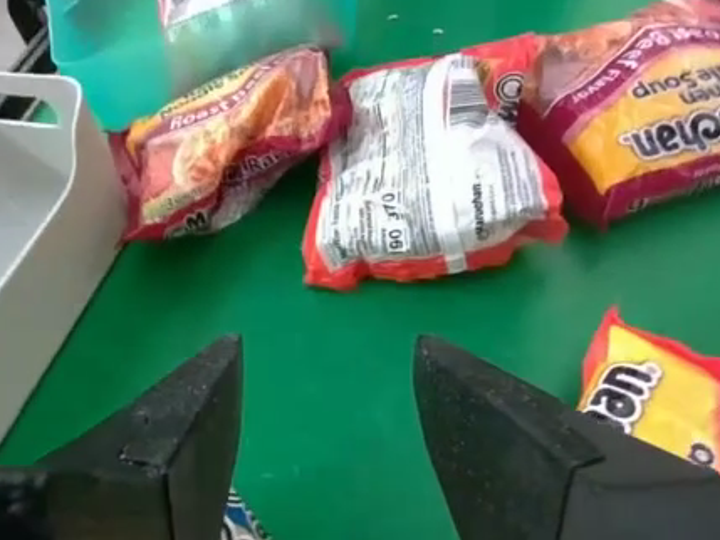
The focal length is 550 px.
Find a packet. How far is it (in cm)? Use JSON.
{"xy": [202, 155], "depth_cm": 25.5}
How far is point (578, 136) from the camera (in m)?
0.234
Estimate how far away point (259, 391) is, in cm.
23.1
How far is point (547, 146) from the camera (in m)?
0.247
